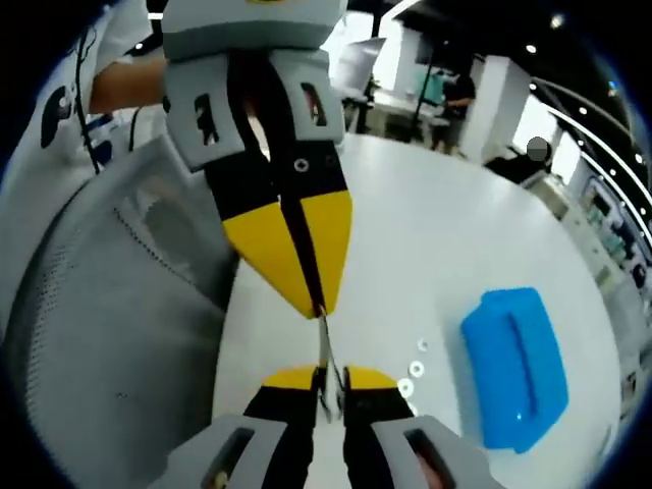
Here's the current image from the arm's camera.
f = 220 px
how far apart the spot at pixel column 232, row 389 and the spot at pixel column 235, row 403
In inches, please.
0.5 in.
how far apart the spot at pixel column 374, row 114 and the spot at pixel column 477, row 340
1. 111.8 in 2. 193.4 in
1
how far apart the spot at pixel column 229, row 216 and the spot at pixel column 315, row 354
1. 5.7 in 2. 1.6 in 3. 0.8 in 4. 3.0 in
1
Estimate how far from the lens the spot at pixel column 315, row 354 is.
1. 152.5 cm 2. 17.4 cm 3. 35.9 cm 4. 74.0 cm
2
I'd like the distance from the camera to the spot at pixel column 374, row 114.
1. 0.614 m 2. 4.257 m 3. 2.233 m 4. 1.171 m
3
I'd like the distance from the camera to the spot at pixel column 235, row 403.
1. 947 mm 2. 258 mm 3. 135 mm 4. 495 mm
3
